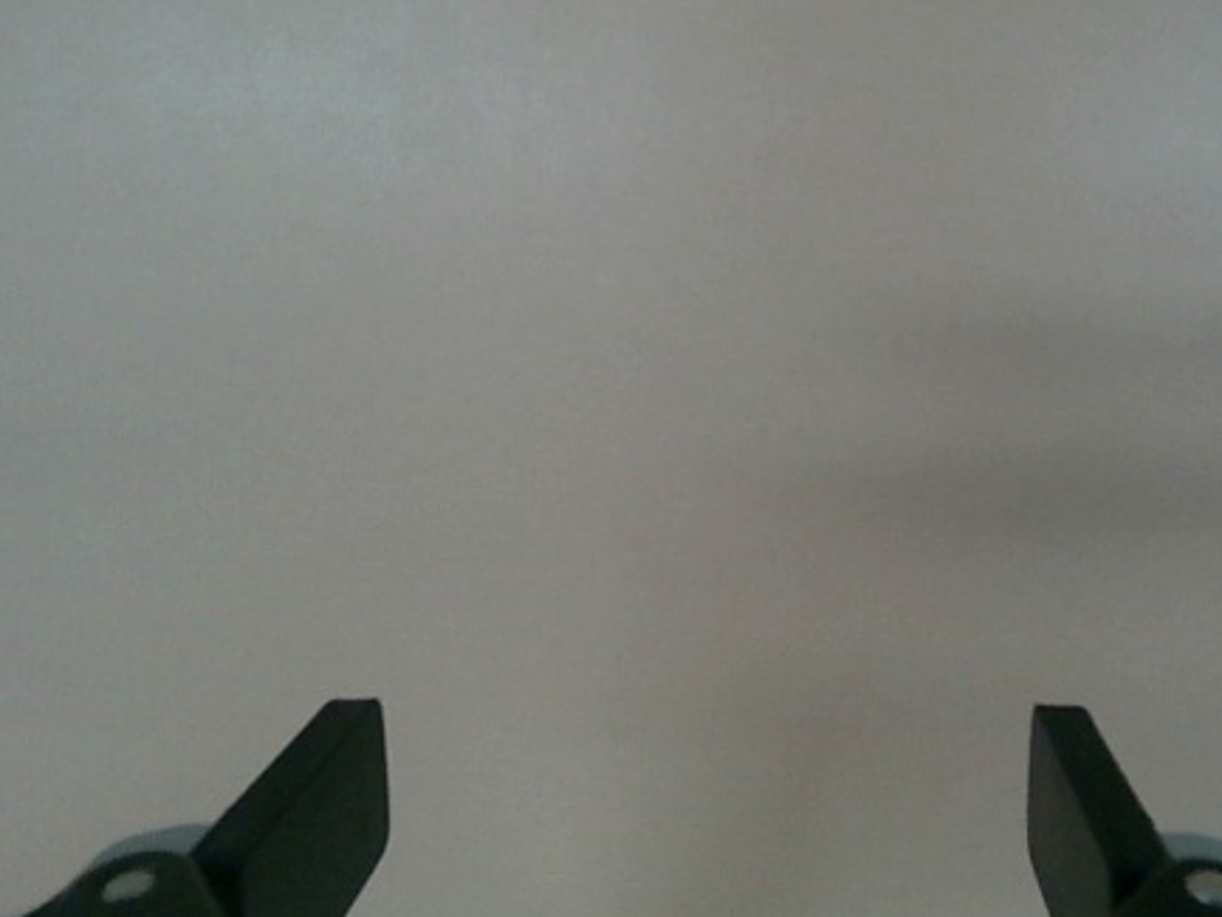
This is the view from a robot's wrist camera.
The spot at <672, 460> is 0 cm above the work surface.
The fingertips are 45 cm off the work surface.
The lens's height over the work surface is 60 cm.
